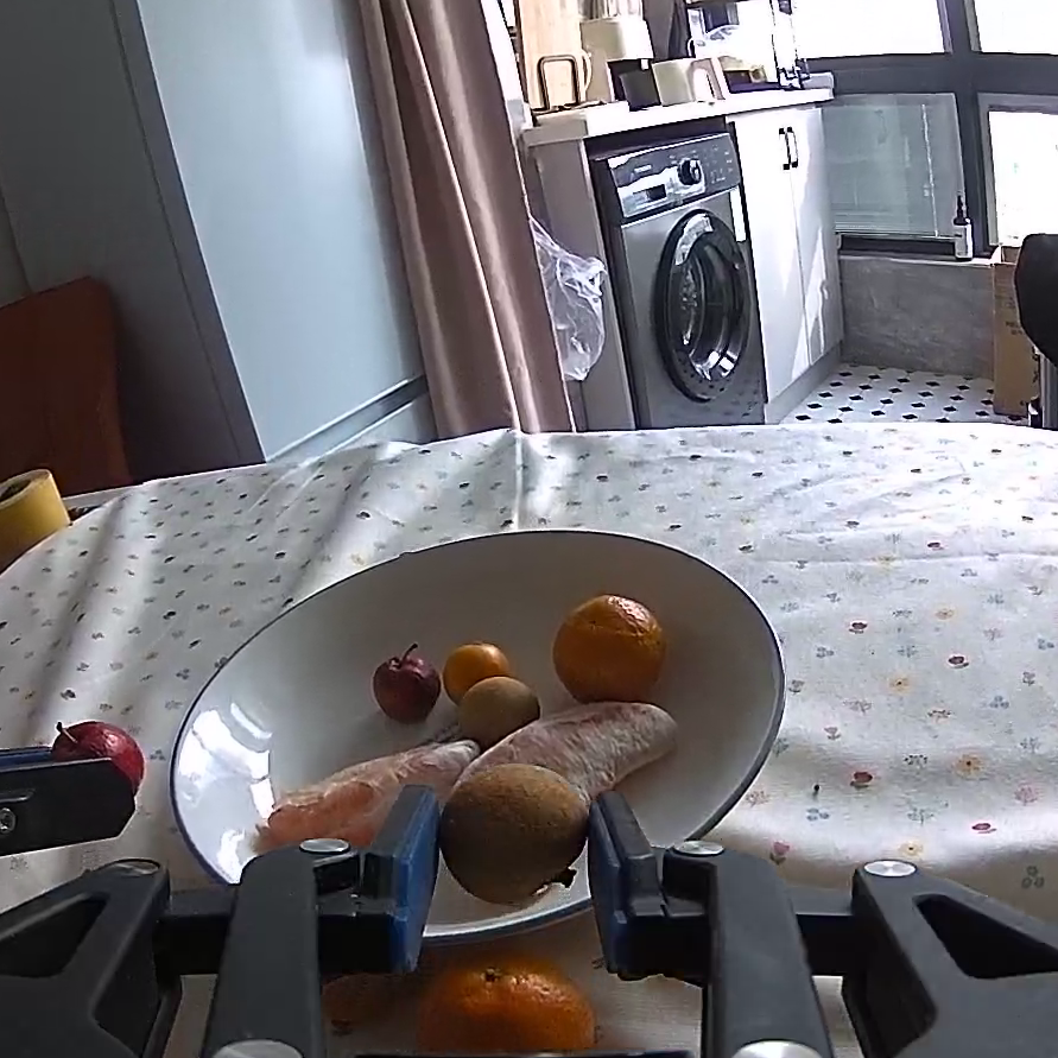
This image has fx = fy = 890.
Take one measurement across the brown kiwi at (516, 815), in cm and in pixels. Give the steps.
Real span ≈ 2.3 cm
Opposite edges: (494, 904), (529, 764)
Apparent span = √((529 − 494)² + (904 − 764)²) = 144 px
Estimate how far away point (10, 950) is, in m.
0.072
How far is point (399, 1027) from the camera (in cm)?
21.5
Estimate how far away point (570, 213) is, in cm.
155.5
